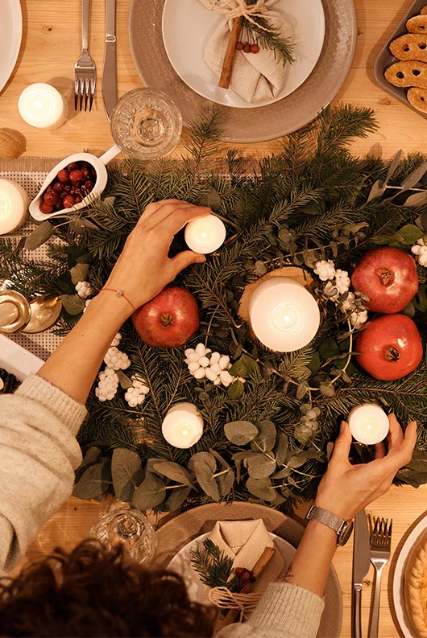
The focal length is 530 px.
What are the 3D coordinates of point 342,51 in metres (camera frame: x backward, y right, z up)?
(-0.91, 0.22, 0.46)

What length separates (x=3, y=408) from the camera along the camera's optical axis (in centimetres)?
69

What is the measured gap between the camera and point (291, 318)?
27.8 inches

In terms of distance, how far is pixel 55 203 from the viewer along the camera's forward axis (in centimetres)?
86

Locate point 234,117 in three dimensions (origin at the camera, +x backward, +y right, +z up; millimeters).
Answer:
(-918, 37, 350)

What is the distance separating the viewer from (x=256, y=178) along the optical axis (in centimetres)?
91

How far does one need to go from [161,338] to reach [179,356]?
0.23 feet

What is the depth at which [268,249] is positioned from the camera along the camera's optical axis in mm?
830

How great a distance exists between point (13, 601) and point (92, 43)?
0.89 meters

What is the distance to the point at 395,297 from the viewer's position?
789 millimetres

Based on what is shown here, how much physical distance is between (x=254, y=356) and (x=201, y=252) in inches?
7.1

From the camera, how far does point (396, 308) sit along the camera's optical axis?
80cm

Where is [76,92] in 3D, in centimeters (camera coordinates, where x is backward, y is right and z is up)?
(-94, -24, 40)

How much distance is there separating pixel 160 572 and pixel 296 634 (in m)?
0.31

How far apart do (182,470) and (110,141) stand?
59 cm

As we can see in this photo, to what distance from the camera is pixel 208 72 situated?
3.00ft

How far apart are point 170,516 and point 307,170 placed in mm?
633

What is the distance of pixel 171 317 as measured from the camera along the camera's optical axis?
0.77m

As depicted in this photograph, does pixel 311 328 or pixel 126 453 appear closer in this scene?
pixel 311 328

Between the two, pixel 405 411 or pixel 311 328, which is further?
pixel 405 411

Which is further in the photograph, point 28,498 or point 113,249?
point 113,249
